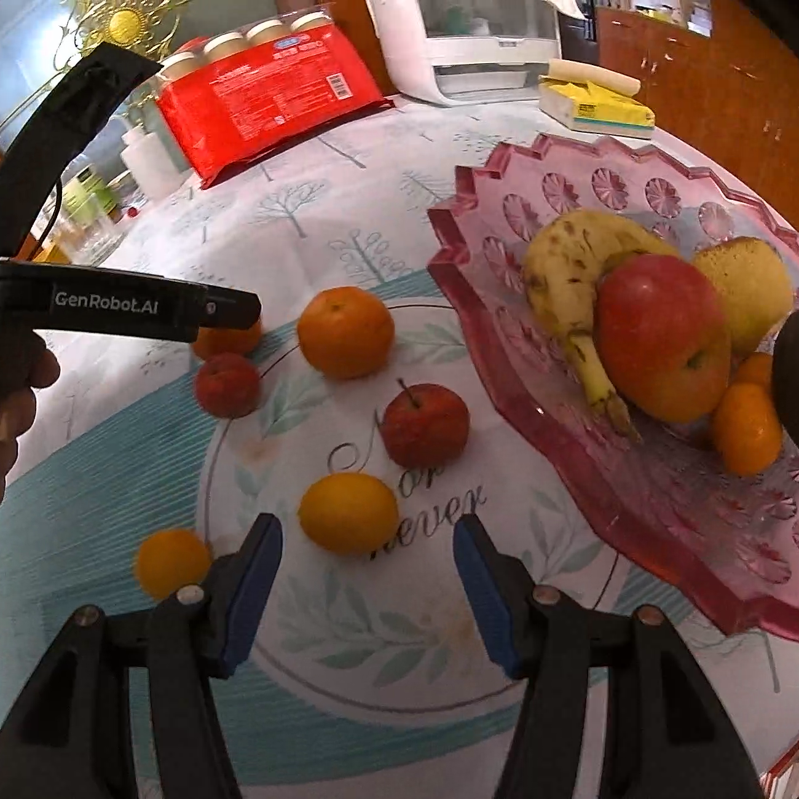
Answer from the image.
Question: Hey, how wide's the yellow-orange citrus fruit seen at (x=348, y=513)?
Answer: 37 mm

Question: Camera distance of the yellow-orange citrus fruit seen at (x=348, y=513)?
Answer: 126 mm

